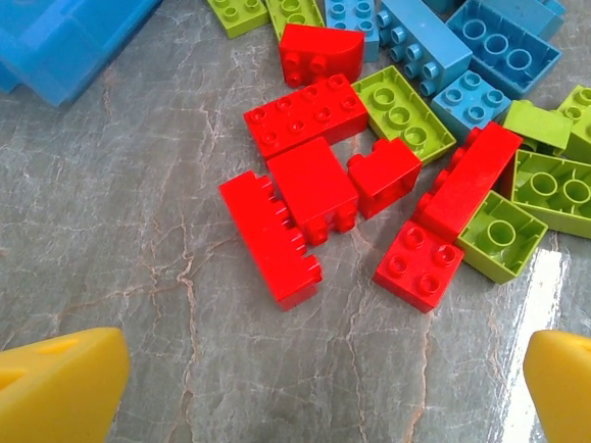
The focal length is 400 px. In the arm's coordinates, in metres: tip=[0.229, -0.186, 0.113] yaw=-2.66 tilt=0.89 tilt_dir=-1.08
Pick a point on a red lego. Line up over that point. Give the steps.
Red lego: at (384, 175)
Where the gripper would land: (330, 367)
Error right in the image: about 0.027 m
Error up in the image: about 0.085 m
Image right, in the arm's axes = (cos(yaw), sin(yaw)) = (cos(-2.66), sin(-2.66)) = (-0.886, -0.463)
Image up, in the arm's axes = (-sin(yaw), cos(yaw)) = (0.463, -0.886)
Move = error right * image right + error up * image up = 0.027 * (-0.886, -0.463) + 0.085 * (0.463, -0.886) = (0.015, -0.088) m
Goal = tip + move = (0.229, -0.186) + (0.015, -0.088) = (0.244, -0.274) m
Length of the move = sqrt(0.015^2 + (-0.088)^2) = 0.089 m
Lined up before the move (within 0.02 m)? 0.089 >= 0.02, so no
